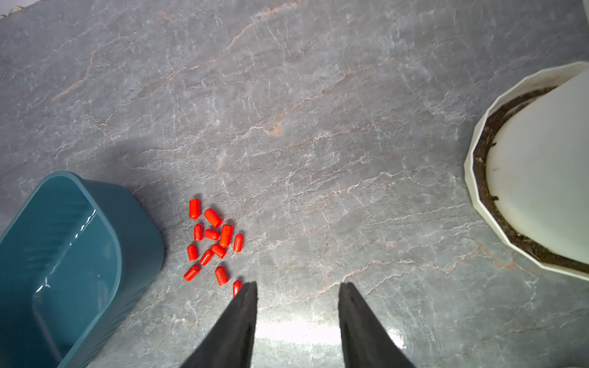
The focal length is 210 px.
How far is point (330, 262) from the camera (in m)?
0.22
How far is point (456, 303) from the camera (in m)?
0.19
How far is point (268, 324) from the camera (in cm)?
22.8
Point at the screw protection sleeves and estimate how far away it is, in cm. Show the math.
Position in the image: (226, 235)
Endpoints: (223, 247), (228, 225)
Size in pixels = sqrt((228 - 223)^2 + (247 - 225)^2) = 23 px
True size: about 2.5 cm
Depth = focal length * true size / size in pixels = 210 * 2.5 / 23 = 22.8 cm
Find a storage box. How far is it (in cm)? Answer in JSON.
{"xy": [137, 229], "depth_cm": 23.3}
